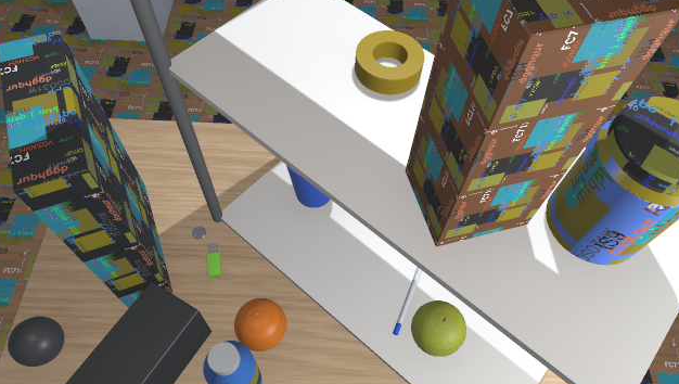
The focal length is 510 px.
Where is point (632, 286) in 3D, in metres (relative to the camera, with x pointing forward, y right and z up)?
(0.370, 0.215, -0.070)

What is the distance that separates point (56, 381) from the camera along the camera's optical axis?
1.961 feet

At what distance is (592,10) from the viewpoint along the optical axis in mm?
220

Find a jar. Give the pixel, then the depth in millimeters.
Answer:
[637, 179], 298 millimeters

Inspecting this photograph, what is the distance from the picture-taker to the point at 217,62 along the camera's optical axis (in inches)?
18.67

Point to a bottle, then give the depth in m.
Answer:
(232, 372), 0.507 m

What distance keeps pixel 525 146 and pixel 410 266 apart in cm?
41.1

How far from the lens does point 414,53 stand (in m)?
0.462

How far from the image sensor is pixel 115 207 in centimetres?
47.9

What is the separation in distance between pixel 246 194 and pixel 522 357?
424 millimetres

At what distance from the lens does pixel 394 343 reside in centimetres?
62.5

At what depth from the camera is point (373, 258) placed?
68.4 cm

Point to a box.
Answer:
(77, 166)

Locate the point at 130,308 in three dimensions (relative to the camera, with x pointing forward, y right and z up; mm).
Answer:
(562, -230, -129)

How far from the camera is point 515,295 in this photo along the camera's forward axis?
36.3 centimetres
